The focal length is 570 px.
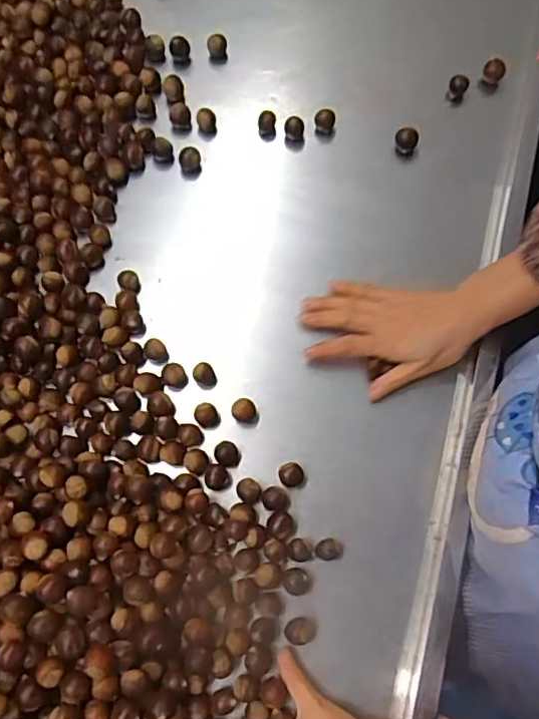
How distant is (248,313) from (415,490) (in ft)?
0.777

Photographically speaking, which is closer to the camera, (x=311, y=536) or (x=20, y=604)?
(x=20, y=604)

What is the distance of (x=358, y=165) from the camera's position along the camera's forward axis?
24.63 inches

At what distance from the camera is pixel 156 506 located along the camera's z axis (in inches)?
19.02

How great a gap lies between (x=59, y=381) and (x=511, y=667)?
482 millimetres

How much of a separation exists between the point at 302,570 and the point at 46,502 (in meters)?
0.235

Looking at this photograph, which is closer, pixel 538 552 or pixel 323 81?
pixel 538 552

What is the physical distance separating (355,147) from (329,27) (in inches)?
6.65

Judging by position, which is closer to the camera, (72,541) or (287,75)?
(72,541)

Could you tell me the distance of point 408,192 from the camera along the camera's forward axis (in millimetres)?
614

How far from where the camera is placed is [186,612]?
18.04 inches

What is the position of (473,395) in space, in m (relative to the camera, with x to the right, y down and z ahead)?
(0.189, 0.035, 0.536)

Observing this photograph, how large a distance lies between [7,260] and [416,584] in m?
0.492

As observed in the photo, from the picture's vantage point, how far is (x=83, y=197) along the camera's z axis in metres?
0.601

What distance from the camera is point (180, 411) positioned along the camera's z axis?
1.801ft

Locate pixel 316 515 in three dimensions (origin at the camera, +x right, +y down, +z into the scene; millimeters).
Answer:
(43, 144, 511)

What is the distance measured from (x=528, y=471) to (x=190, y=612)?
11.37 inches

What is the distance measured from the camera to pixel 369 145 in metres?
0.633

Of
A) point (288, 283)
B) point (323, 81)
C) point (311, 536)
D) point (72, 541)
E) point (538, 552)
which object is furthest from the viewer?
point (323, 81)

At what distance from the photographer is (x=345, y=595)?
0.492 m

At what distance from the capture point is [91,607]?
43.0 centimetres

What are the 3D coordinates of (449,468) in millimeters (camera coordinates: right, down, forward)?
(165, 101, 520)

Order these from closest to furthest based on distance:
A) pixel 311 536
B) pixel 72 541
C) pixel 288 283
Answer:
1. pixel 72 541
2. pixel 311 536
3. pixel 288 283
